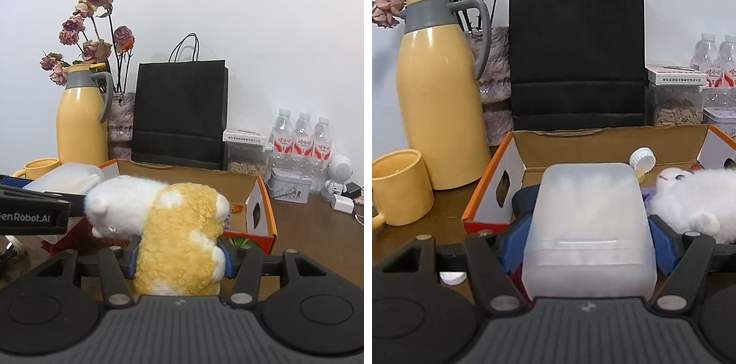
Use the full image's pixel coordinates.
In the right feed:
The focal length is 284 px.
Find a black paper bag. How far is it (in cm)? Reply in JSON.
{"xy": [577, 50], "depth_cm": 49.3}
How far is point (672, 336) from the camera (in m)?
0.048
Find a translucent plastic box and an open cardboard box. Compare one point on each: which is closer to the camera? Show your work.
Translucent plastic box: pixel (589, 221), depth: about 12.9 cm
Open cardboard box: pixel (612, 141), depth: about 43.9 cm
Comparison: 12.9 < 43.9
Closer: translucent plastic box
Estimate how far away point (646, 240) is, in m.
0.120
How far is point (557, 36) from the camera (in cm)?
48.4
